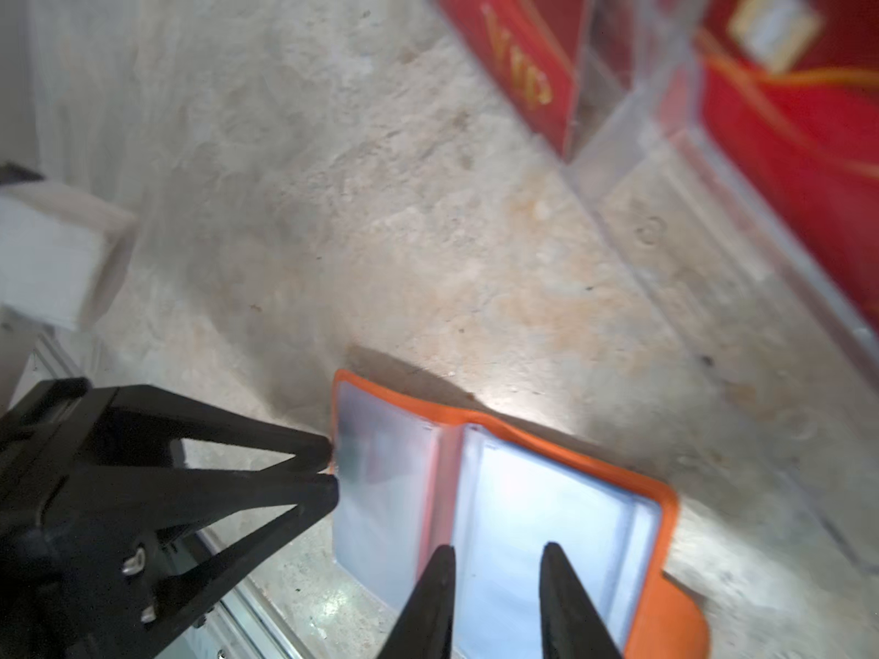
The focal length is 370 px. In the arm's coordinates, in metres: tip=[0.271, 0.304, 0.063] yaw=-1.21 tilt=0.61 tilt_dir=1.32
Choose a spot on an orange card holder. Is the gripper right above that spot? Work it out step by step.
Orange card holder: pixel (669, 513)
Where the gripper would land: (551, 486)
Gap right in the picture: about 0.040 m
Gap up in the picture: about 0.000 m
Picture right, in the arm's axes = (cos(yaw), sin(yaw)) = (cos(-1.21), sin(-1.21)) = (0.353, -0.936)
Picture up, in the arm's axes = (-sin(yaw), cos(yaw)) = (0.936, 0.353)
Move = gap right * picture right + gap up * picture up = 0.040 * (0.353, -0.936) + 0.000 * (0.936, 0.353) = (0.014, -0.037) m
Target = tip + move = (0.271, 0.304) + (0.014, -0.037) = (0.285, 0.267) m
Distance to move = sqrt(0.014^2 + (-0.037)^2) = 0.040 m
Lined up (within 0.02 m)? 0.040 >= 0.02, so no
